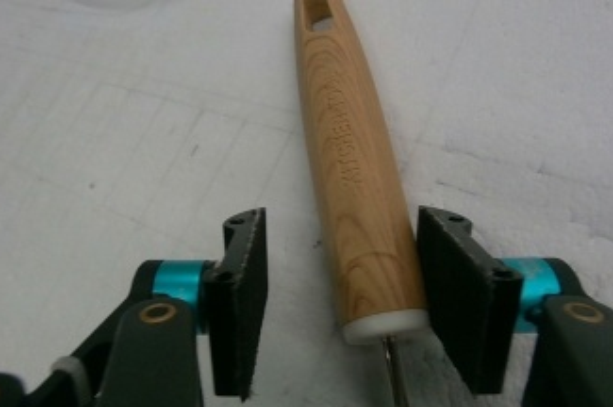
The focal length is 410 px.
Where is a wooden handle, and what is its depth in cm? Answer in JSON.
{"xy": [363, 206], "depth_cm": 9.9}
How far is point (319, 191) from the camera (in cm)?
11.6
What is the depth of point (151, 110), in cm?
16.0
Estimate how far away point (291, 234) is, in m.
0.12
